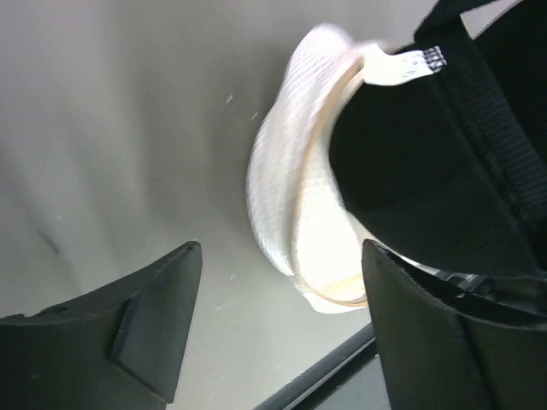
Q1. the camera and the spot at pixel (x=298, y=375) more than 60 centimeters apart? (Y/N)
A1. N

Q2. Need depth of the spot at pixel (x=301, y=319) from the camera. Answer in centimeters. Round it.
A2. About 28 centimeters

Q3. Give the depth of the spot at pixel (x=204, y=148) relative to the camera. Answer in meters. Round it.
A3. About 0.21 meters

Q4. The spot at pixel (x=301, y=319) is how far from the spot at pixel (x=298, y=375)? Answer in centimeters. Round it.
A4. About 5 centimeters

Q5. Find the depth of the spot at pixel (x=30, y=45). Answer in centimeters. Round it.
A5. About 16 centimeters

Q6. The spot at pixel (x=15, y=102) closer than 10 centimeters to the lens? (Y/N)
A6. N

